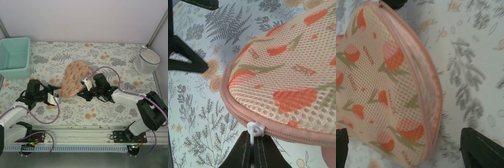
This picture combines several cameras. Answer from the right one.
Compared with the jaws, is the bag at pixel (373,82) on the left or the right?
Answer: left
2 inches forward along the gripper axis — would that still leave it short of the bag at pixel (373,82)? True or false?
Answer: true
